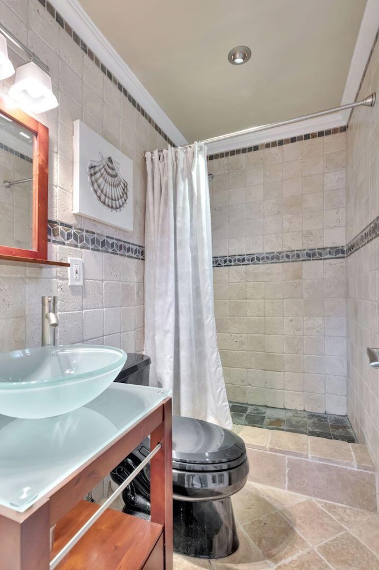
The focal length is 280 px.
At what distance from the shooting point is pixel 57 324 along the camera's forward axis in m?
1.02

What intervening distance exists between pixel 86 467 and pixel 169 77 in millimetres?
1985

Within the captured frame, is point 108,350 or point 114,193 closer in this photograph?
point 108,350

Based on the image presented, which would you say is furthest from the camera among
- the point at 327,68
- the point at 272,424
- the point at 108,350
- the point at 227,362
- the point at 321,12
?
the point at 227,362

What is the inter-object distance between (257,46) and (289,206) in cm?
111

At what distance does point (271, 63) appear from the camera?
1591 millimetres

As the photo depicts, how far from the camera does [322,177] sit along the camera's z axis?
2180 mm

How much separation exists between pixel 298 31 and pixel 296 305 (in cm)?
171

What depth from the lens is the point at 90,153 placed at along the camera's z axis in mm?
1347

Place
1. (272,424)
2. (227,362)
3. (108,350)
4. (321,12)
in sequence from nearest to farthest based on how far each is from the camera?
(108,350)
(321,12)
(272,424)
(227,362)

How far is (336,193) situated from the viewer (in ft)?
7.04

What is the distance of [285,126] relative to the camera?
7.16 feet

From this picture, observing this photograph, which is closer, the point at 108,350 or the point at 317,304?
the point at 108,350

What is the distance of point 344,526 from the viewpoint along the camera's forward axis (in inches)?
49.1

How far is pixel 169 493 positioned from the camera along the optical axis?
2.54 feet

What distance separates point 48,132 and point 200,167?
0.89 meters

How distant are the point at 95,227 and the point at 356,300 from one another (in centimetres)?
163

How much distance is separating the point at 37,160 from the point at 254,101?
154cm

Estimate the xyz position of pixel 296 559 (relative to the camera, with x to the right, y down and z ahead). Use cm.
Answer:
(43, 108, 109)

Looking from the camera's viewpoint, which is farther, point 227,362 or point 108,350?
point 227,362

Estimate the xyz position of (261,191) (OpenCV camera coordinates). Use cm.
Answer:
(61, -80, 235)

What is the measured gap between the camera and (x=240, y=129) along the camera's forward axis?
2.26 metres

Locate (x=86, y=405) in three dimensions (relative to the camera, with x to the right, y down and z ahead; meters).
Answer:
(-0.29, 0.34, 0.76)
